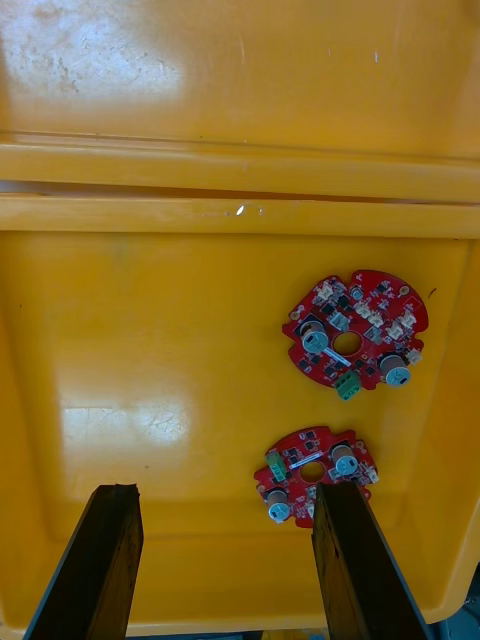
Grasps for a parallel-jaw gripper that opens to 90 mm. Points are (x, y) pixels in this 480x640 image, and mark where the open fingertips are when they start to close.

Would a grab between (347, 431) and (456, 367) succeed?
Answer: No

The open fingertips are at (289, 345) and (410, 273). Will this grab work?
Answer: Yes

